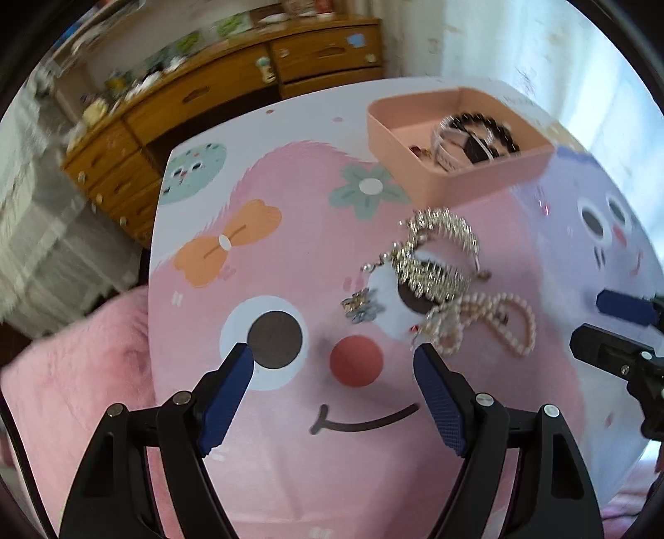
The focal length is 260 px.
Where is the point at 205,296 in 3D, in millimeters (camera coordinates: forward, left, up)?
(192, 103, -12)

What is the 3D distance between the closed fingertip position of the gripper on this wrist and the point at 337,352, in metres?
0.034

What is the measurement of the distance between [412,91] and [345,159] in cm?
20.4

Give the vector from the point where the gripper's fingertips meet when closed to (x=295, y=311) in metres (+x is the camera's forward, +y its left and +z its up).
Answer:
(0.047, 0.024, 0.014)

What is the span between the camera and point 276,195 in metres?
0.226

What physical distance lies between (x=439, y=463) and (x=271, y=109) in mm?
445

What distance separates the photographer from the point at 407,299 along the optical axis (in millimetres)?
169

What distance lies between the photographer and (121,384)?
30.3cm

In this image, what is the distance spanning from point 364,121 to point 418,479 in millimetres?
349

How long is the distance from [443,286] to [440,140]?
0.135m

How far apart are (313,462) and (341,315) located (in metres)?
0.101

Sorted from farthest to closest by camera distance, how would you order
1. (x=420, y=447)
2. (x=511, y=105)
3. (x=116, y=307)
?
(x=116, y=307), (x=511, y=105), (x=420, y=447)

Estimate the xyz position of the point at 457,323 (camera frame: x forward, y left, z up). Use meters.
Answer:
(0.156, -0.086, -0.028)

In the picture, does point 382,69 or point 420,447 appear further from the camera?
point 382,69

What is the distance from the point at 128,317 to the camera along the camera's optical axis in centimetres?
35.8

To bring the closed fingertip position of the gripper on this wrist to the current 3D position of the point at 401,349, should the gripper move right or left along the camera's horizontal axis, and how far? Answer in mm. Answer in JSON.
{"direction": "right", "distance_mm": 46}

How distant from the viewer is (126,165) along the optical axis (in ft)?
1.981

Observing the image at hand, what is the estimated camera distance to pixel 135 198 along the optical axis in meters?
0.735

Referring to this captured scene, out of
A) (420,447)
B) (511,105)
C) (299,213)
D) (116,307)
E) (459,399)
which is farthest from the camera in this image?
(116,307)

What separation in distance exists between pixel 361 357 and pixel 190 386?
0.430 ft

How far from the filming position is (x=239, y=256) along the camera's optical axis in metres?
0.203

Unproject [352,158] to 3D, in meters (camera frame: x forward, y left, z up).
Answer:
(0.235, -0.022, 0.124)

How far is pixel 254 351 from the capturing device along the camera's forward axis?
0.169 meters

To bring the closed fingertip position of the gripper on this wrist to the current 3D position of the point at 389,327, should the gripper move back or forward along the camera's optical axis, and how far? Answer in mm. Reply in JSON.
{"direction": "forward", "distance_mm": 33}

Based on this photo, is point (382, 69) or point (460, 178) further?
point (382, 69)

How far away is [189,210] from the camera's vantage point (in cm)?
23.9

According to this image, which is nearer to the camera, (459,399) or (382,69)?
(459,399)
